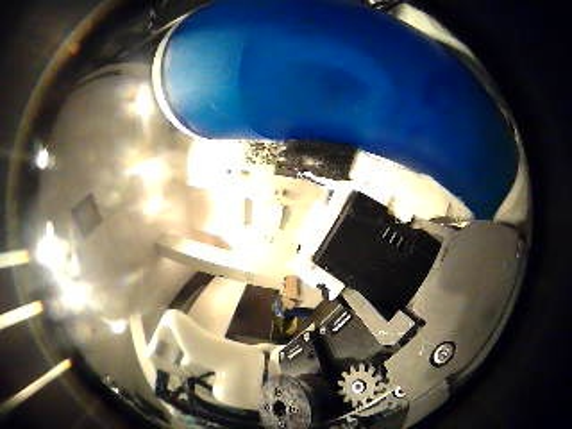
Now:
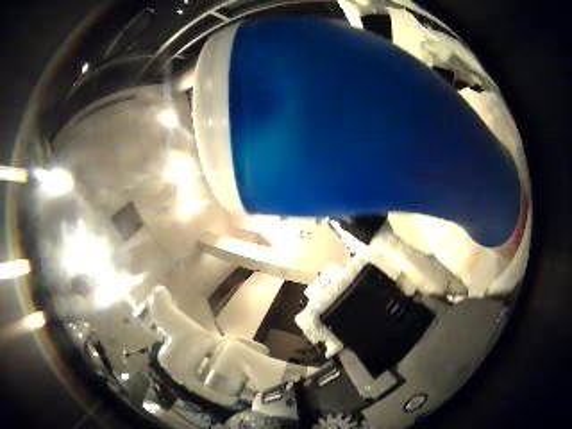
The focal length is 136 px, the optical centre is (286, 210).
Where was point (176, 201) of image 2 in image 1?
[136, 197]
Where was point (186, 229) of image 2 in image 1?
[145, 229]
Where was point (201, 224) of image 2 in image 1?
[159, 225]
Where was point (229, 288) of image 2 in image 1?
[188, 297]
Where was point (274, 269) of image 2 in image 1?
[235, 272]
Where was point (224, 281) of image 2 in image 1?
[181, 290]
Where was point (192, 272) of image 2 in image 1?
[149, 278]
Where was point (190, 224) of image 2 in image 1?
[149, 224]
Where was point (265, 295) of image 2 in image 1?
[227, 301]
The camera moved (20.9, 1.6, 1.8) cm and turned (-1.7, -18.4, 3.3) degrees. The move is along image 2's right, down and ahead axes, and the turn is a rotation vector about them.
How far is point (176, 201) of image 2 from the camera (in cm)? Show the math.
Same point in image 1: (136, 197)
Lens distortion: too large to triangulate
Estimated depth ≈ 234.9 cm
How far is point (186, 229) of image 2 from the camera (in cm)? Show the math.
Same point in image 1: (145, 229)
Lens distortion: too large to triangulate
Estimated depth ≈ 269.4 cm
